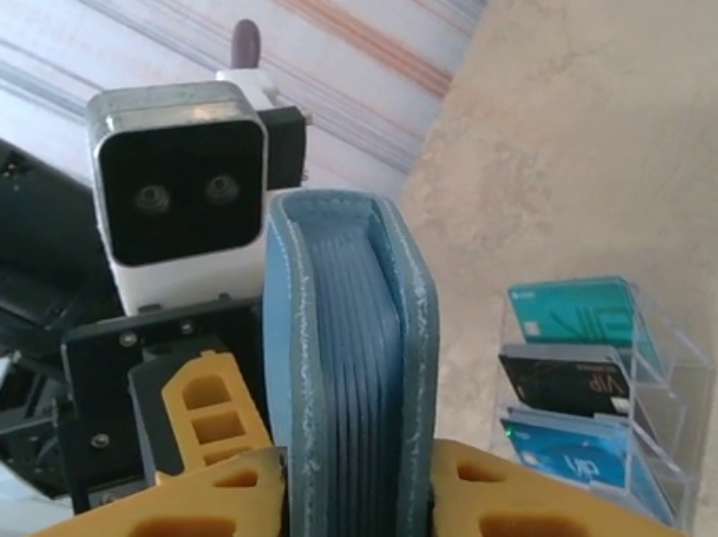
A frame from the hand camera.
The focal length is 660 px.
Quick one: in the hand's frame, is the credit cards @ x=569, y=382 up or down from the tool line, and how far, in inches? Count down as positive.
6.3

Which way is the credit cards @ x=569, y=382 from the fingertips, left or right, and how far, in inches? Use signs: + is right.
4.4

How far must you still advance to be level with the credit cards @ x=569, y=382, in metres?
0.215

